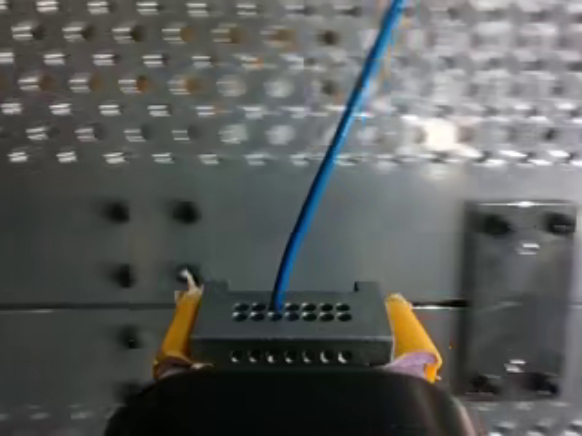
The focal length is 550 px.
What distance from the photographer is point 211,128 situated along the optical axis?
236mm

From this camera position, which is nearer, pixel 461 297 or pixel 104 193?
pixel 104 193

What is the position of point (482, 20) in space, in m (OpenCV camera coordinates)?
(0.081, -0.083, 0.235)

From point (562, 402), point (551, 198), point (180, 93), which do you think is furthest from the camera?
point (562, 402)

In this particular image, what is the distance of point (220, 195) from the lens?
0.796ft

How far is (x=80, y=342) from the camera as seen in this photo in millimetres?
253

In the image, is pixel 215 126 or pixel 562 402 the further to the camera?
pixel 562 402

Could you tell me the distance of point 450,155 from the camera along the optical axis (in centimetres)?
24.7

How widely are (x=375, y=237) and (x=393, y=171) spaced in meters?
0.031

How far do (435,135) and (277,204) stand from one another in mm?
76

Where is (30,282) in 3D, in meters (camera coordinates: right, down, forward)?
(-0.117, 0.029, 0.245)

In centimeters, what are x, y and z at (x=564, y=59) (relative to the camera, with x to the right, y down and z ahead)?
(11.8, -6.9, 24.1)

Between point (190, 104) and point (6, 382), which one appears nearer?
point (190, 104)

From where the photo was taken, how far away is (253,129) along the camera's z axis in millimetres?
237

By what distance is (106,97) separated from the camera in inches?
9.04

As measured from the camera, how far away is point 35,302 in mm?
247

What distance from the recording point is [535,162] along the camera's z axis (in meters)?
0.250

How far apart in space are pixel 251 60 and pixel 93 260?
11.2cm

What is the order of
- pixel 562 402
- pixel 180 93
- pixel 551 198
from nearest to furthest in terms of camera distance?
pixel 180 93 → pixel 551 198 → pixel 562 402

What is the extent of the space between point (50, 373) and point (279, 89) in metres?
0.169

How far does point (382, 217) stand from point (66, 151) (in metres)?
0.141

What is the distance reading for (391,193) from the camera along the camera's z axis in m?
0.249

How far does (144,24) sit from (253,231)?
9.7 centimetres
